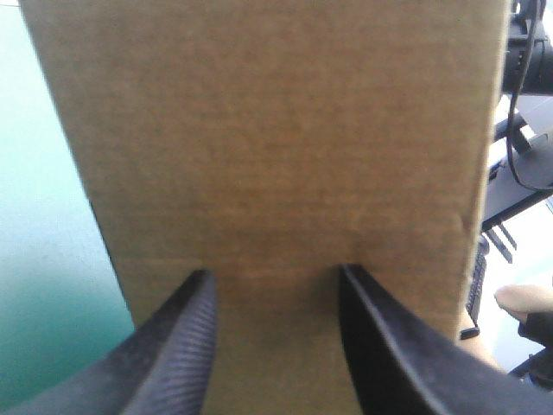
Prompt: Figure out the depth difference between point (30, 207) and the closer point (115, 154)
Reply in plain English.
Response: By about 31.5 centimeters.

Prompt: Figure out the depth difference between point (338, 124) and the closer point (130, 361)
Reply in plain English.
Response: By about 2.7 centimeters.

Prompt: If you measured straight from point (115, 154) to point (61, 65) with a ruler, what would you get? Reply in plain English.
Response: 2.3 centimeters

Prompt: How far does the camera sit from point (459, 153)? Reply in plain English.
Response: Somewhere near 10.2 centimeters.

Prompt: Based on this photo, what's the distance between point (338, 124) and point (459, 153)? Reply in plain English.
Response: I get 2.9 centimeters.

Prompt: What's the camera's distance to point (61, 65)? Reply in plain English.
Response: The depth is 10.0 centimeters.

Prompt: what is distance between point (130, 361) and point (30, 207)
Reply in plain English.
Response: About 40.9 centimeters.

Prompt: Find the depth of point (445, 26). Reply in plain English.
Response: It's 9.1 centimeters away.

